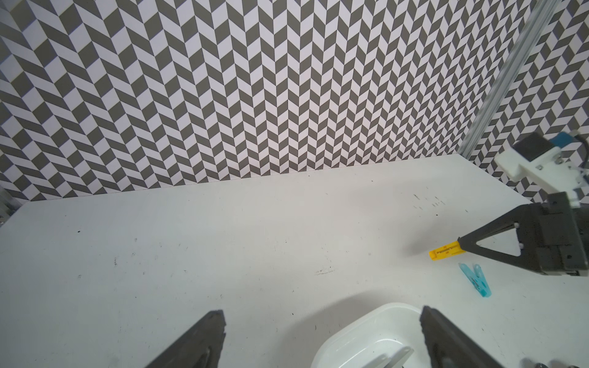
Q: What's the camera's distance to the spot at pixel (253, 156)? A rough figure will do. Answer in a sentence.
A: The spot at pixel (253, 156) appears at a camera distance of 51 cm.
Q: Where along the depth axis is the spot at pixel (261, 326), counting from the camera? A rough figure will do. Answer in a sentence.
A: The z-distance from the camera to the spot at pixel (261, 326) is 28 cm.
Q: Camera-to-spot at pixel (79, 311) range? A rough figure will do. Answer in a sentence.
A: The spot at pixel (79, 311) is at a depth of 27 cm.
